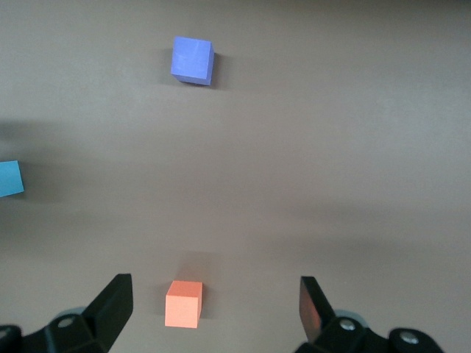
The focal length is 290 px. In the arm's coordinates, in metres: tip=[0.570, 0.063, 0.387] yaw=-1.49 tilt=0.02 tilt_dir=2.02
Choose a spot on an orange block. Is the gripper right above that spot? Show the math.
Orange block: pixel (184, 303)
Spot straight below the gripper: (233, 184)
Offset right in the picture ≈ -0.092 m
Offset up in the picture ≈ -0.215 m
Picture right, in the arm's axes = (cos(yaw), sin(yaw)) = (cos(-1.49), sin(-1.49)) = (0.081, -0.997)
Picture up, in the arm's axes = (-sin(yaw), cos(yaw)) = (0.997, 0.081)
Move = offset right * picture right + offset up * picture up = -0.092 * (0.081, -0.997) + (-0.215) * (0.997, 0.081) = (-0.222, 0.074) m
Goal = tip + move = (0.570, 0.063) + (-0.222, 0.074) = (0.348, 0.137) m
Distance to move = sqrt((-0.222)^2 + 0.074^2) = 0.234 m
Lined up (within 0.02 m)? 0.234 >= 0.02, so no
